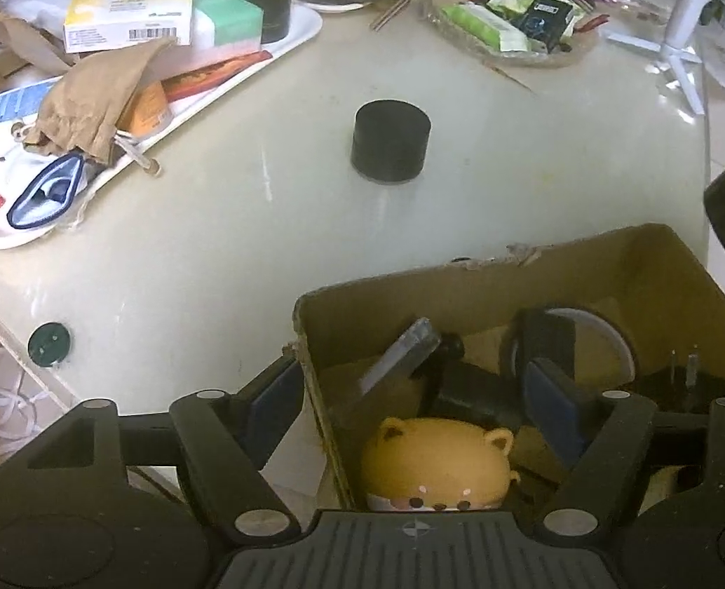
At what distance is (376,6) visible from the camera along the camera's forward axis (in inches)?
22.84

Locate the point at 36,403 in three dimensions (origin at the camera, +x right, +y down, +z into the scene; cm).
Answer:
(-50.9, 17.8, 68.4)

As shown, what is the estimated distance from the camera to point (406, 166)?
376 mm

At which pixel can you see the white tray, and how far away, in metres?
(294, 38), 0.497 metres

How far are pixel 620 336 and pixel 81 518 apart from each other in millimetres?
319

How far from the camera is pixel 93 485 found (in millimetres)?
68

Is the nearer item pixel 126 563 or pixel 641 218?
pixel 126 563

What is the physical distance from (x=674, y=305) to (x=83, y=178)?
0.396 m

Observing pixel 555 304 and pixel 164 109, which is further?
pixel 164 109

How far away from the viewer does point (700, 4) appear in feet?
1.608

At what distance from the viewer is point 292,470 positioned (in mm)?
259

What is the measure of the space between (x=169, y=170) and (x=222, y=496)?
359 millimetres

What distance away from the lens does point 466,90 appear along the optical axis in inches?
19.02

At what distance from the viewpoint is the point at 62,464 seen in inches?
3.00

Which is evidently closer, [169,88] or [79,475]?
[79,475]

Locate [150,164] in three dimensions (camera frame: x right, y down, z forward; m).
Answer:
(-0.158, -0.092, 0.353)

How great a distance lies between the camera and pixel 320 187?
382 millimetres

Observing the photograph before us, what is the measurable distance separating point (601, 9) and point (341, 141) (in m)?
0.549

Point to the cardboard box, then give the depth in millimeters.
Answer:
(490,294), 279 millimeters

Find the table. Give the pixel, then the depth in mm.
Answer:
(525,174), 413 mm
